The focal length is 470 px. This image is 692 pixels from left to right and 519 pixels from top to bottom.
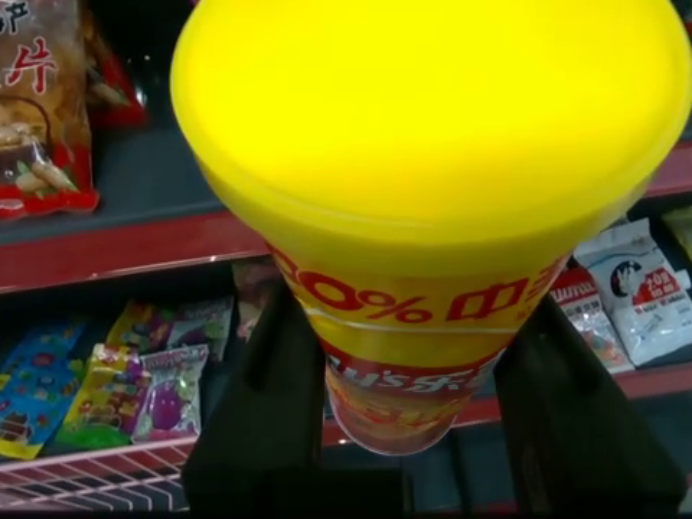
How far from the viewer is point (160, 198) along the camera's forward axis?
395 millimetres

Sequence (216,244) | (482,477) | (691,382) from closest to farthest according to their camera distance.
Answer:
1. (216,244)
2. (691,382)
3. (482,477)

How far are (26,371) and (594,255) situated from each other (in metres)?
0.96

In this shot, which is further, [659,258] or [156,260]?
[659,258]

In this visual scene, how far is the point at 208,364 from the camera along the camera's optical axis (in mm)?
760

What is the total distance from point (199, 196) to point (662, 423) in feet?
3.57

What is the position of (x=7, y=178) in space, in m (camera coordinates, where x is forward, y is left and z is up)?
(0.398, 0.276, 0.067)

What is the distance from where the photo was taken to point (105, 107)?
1.652 feet

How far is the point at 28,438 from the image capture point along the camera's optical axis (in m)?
0.75

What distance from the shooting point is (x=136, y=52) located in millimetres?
559

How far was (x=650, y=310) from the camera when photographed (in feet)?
2.25

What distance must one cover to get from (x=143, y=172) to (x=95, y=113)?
0.13m

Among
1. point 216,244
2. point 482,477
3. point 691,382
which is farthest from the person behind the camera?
point 482,477

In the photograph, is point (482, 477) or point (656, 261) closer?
point (656, 261)

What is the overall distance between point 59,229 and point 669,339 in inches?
30.67

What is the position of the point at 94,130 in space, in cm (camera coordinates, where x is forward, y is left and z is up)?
(50.7, 26.3, 13.5)

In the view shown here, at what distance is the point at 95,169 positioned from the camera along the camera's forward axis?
446 millimetres

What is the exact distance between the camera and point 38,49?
0.42 meters

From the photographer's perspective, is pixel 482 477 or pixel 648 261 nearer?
pixel 648 261

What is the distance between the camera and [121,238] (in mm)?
381

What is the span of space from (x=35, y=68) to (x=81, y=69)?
44mm

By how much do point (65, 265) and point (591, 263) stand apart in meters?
0.71

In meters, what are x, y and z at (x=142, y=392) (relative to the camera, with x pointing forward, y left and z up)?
(0.744, 0.317, -0.210)
